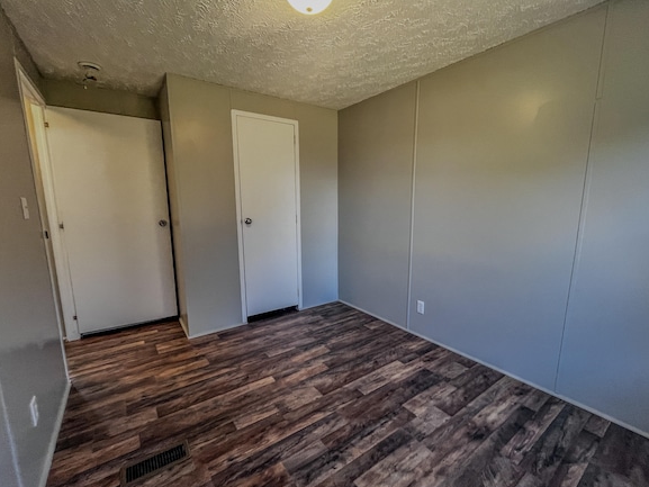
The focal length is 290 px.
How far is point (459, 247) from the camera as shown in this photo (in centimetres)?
240

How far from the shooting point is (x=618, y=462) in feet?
4.60

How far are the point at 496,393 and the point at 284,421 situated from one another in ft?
4.80

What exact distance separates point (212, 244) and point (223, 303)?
0.62 meters

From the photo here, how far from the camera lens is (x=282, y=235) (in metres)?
3.34

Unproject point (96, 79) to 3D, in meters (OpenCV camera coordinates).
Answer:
(-1.96, -1.41, 2.64)

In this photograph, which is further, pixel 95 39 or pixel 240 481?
pixel 95 39

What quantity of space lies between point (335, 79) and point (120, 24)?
1.55 meters

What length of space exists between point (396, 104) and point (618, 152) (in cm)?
177

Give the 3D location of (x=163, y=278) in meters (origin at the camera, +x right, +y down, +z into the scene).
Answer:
(-1.74, 0.39, 3.23)

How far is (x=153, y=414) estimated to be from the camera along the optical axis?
1.85 metres

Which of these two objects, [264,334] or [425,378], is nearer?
[425,378]

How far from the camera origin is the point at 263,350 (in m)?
2.62

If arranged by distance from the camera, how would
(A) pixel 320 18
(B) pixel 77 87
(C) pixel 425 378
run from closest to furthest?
(A) pixel 320 18, (C) pixel 425 378, (B) pixel 77 87

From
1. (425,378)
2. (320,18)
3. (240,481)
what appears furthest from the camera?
(425,378)

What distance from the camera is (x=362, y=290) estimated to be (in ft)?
11.4

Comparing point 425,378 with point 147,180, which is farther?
point 147,180

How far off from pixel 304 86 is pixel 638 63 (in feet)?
7.58

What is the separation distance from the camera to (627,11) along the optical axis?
151 cm

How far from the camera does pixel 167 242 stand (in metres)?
3.21

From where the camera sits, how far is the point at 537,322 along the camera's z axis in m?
1.97

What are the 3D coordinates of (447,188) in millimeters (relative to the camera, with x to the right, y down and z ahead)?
(1045, -461, 2443)

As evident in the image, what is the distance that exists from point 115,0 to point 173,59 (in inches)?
26.0
